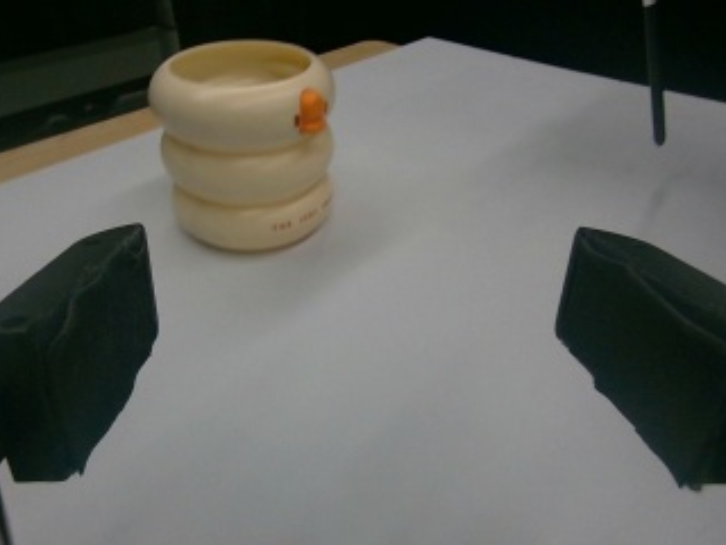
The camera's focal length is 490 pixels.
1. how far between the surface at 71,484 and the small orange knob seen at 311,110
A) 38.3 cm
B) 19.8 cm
B
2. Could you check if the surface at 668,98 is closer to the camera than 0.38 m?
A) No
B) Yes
A
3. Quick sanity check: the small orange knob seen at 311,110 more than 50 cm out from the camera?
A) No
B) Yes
A
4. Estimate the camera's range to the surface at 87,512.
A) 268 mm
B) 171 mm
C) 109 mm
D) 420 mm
B
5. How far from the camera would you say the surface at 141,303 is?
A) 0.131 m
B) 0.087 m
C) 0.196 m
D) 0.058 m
B
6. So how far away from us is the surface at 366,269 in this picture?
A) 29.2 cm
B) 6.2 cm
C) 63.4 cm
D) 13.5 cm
A
